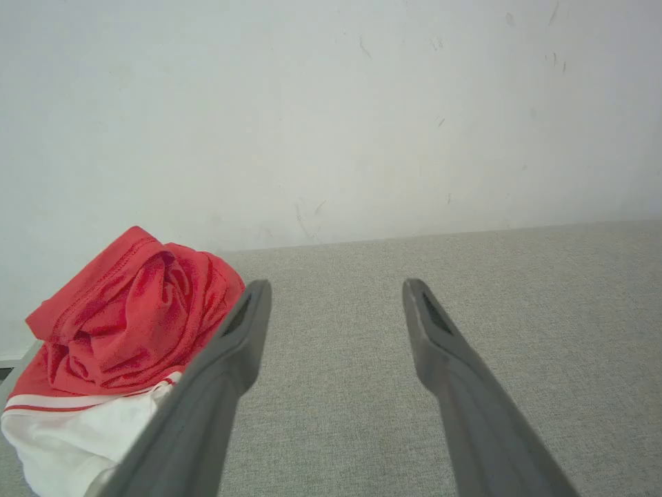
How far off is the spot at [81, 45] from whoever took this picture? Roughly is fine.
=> 44 cm
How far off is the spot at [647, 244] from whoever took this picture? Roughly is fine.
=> 39 cm
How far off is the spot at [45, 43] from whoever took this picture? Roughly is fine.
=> 44 cm
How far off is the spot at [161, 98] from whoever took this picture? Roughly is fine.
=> 48 cm
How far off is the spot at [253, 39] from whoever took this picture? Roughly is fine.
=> 45 cm
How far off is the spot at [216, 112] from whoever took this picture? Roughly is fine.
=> 50 cm
